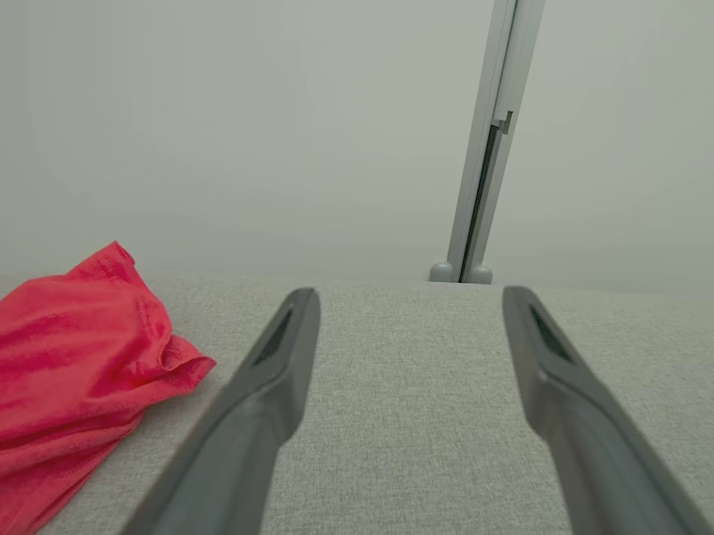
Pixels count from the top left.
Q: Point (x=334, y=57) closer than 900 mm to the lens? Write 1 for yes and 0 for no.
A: 1
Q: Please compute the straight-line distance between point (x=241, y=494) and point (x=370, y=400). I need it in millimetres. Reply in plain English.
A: I'd say 223 mm.
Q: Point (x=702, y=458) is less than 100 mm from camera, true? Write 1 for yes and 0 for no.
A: 0
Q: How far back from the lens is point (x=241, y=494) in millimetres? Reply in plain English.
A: Its depth is about 65 mm.
